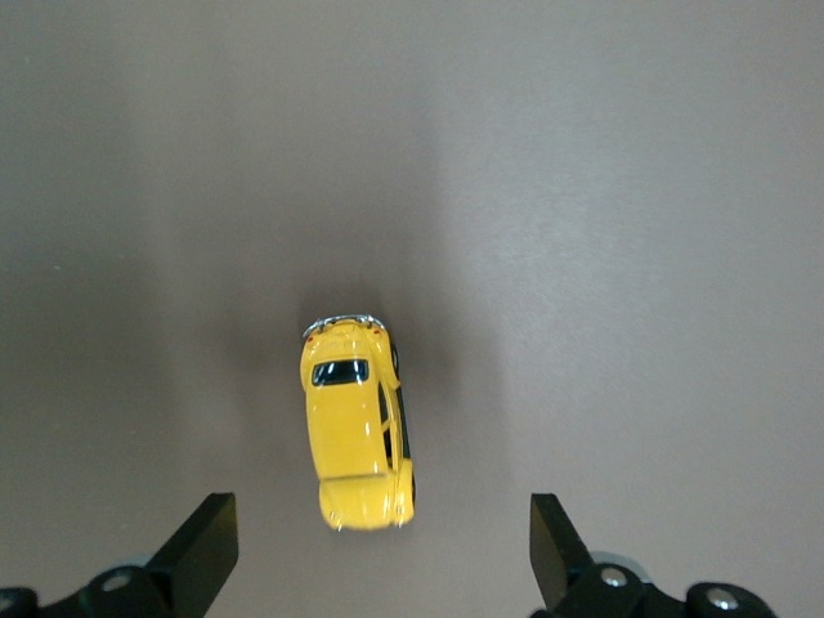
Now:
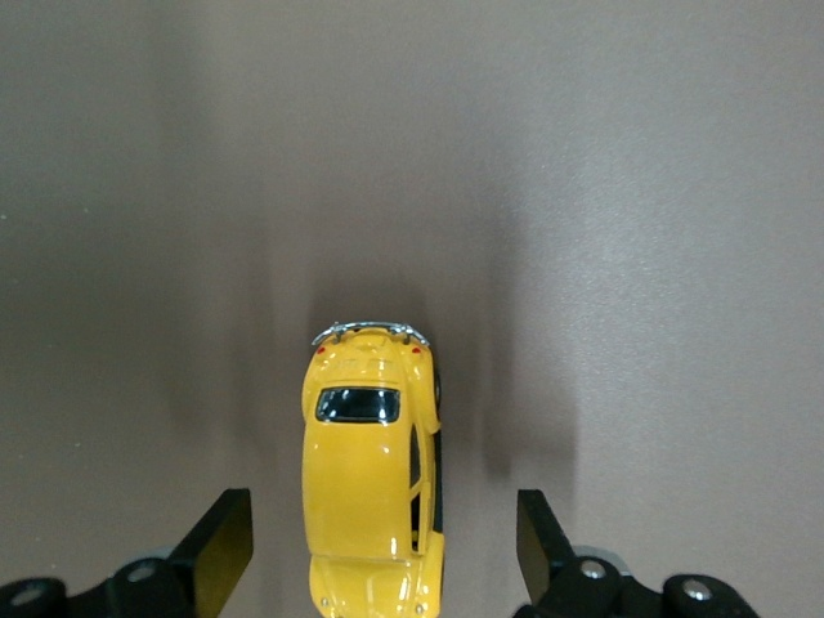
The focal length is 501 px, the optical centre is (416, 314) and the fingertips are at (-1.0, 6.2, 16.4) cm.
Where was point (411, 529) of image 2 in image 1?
[386, 454]
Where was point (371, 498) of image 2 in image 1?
[356, 437]
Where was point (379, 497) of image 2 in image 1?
[361, 435]
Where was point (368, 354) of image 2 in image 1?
[343, 338]
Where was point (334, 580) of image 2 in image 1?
[337, 498]
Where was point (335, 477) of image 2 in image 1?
[330, 424]
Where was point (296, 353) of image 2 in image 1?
[285, 335]
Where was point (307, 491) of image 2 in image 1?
[311, 436]
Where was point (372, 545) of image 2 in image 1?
[361, 468]
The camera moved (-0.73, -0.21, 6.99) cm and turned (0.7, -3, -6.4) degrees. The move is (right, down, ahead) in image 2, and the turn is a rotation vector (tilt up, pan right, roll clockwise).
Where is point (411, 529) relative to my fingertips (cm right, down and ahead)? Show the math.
Same point in image 1: (386, 454)
Lens distortion: small
Corrected for the turn = (386, 454) rotated by (-0.7, 3, 6.4) degrees = (396, 457)
Disparity in y = 457 − 529 = -72 px
Pixels from centre = 457 − 314 = 143 px
Depth = (focal length × move down − pixels from centre × move ahead) ÷ disparity = (501 × (-0.21) − 143 × 6.99) ÷ (-72) = (-105.21 − 999.57) ÷ (-72) = -1104.78 ÷ (-72) = 15.3 cm
Right of the camera = (x − centre x) × depth ÷ focal length = (411 − 416) × 15.3 ÷ 501 = -0.2 cm
Down from the camera = (y − centre y) × depth ÷ focal length = (529 − 314) × 15.3 ÷ 501 = 6.6 cm
From the fingertips = (right, down, depth) − fingertips = (-0.2, 6.6, 15.3) − (-1.0, 6.2, 16.4) = (0.8, 0.4, -1.1) cm
Is that point where the fingertips would close? yes
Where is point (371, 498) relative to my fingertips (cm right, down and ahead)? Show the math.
Same point in image 1: (356, 437)
Lens distortion: small
Corrected for the turn = (356, 437) rotated by (-0.7, 3, 6.4) degrees = (369, 437)
Disparity in y = 437 − 498 = -61 px
Pixels from centre = 437 − 314 = 123 px
Depth = (focal length × move down − pixels from centre × move ahead) ÷ disparity = (501 × (-0.21) − 123 × 6.99) ÷ (-61) = (-105.21 − 859.77) ÷ (-61) = -964.98 ÷ (-61) = 15.8 cm
Right of the camera = (x − centre x) × depth ÷ focal length = (371 − 416) × 15.8 ÷ 501 = -1.4 cm
Down from the camera = (y − centre y) × depth ÷ focal length = (498 − 314) × 15.8 ÷ 501 = 5.8 cm
From the fingertips = (right, down, depth) − fingertips = (-1.4, 5.8, 15.8) − (-1.0, 6.2, 16.4) = (-0.4, -0.4, -0.6) cm
Is that point where the fingertips would close? yes
